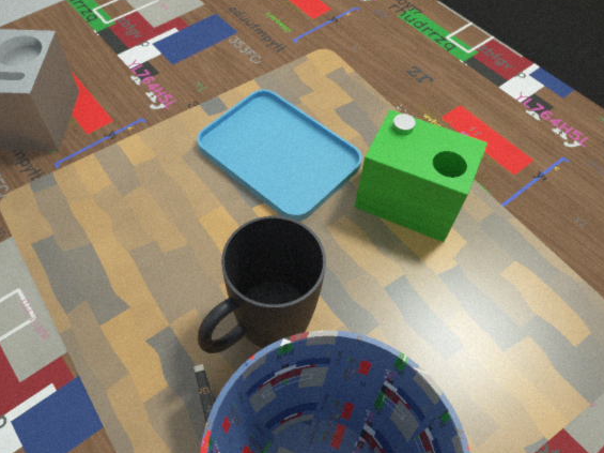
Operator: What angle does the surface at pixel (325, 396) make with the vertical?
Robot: ~15 degrees
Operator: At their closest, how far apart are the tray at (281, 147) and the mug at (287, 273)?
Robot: ~2.6 inches
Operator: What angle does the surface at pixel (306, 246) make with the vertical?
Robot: ~2 degrees
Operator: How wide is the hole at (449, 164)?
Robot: ~1.1 inches
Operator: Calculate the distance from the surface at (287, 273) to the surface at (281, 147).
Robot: ~6.1 inches
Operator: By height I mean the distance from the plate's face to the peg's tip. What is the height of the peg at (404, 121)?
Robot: ~0.3 inches
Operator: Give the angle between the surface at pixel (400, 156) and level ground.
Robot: ~0 degrees
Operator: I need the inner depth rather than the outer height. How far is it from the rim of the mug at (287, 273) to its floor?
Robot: ~3.5 inches
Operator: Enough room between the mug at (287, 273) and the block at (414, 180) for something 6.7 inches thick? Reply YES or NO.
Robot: NO
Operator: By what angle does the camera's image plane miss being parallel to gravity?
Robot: ~57 degrees
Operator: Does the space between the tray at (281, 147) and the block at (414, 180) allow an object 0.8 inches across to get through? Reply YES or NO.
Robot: NO
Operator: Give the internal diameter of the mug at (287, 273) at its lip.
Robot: ~2.7 inches
